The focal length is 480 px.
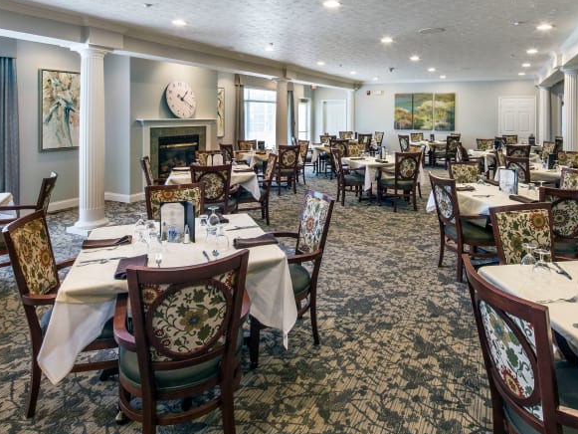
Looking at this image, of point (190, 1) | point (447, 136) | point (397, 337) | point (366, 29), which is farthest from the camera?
point (447, 136)

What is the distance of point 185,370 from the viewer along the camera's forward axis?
1944 millimetres

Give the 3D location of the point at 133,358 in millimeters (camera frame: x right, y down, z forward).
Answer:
(-646, 596, 2048)

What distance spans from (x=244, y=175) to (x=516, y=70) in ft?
32.0

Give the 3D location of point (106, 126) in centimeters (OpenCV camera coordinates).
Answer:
(-332, -165, 911)

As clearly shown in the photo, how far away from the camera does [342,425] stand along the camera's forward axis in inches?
90.2

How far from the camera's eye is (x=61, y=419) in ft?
7.97

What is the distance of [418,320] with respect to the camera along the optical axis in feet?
11.6

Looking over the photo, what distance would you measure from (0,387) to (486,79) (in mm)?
16062

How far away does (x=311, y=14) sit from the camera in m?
6.27

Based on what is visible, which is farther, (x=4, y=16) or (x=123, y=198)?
(x=123, y=198)

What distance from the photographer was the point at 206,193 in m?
5.61

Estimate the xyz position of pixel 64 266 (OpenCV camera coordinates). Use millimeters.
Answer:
(-1304, 290, 2895)

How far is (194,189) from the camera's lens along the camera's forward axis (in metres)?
3.95

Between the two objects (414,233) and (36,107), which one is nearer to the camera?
(414,233)

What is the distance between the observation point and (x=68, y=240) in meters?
6.27

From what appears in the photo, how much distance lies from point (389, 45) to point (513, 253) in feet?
22.5

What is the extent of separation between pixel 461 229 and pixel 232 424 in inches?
113

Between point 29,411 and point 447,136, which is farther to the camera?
point 447,136

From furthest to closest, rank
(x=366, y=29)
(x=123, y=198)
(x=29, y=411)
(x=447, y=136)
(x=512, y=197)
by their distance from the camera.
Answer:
1. (x=447, y=136)
2. (x=123, y=198)
3. (x=366, y=29)
4. (x=512, y=197)
5. (x=29, y=411)

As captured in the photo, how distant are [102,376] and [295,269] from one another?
1.29 meters

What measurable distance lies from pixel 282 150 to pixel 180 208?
21.4 ft

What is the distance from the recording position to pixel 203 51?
8882 millimetres
